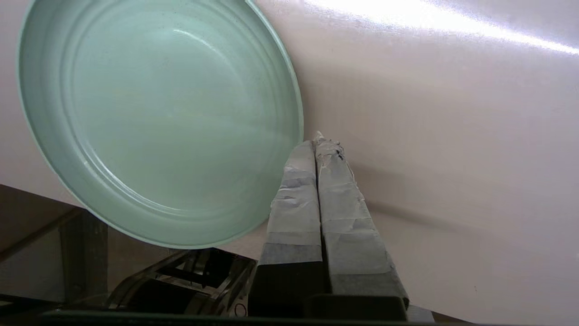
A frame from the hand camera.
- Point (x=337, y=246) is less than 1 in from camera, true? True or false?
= false
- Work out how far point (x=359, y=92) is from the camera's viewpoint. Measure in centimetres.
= 17.9
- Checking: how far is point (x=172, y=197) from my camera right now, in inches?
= 9.0
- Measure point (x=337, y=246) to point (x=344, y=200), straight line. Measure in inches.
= 0.8
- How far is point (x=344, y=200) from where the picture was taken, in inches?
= 3.8
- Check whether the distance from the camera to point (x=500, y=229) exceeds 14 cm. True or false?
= true
